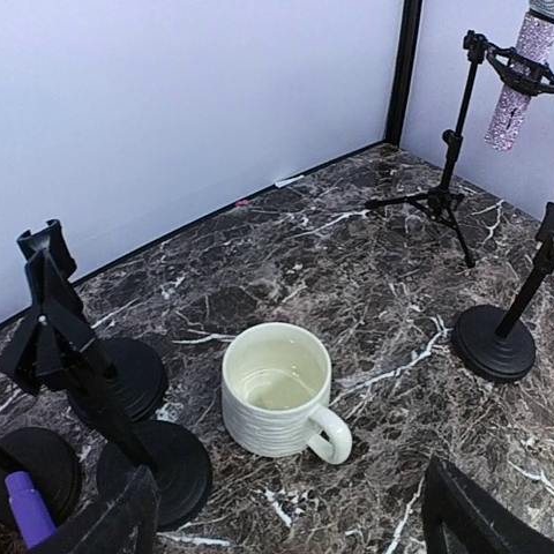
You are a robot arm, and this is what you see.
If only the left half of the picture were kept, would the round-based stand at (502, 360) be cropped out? yes
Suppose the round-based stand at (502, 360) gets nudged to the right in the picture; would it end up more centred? no
